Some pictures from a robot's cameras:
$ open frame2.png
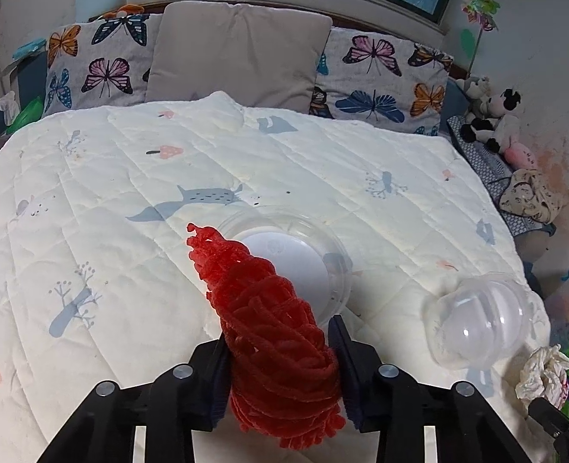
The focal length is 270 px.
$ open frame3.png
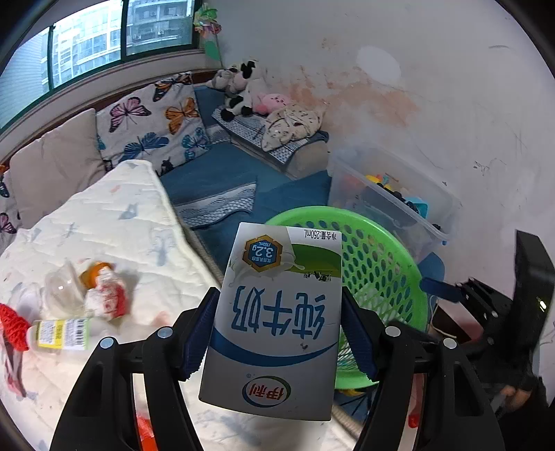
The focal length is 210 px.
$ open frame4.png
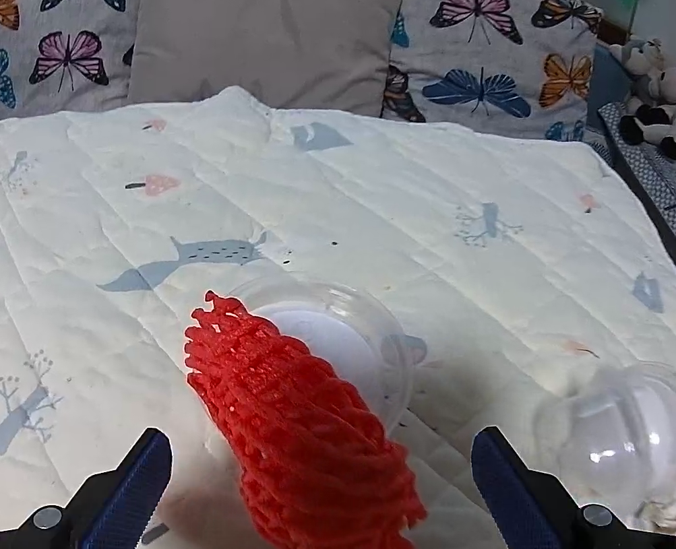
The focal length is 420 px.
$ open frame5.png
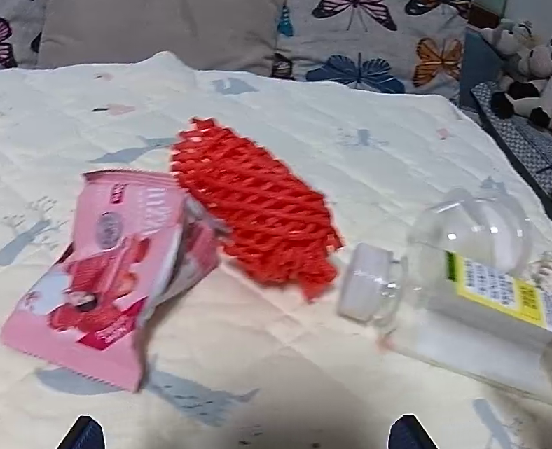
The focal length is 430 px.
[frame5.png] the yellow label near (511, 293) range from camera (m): 0.205
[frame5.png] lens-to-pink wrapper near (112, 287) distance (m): 0.194
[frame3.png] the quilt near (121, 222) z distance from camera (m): 0.288
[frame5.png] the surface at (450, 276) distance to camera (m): 0.206
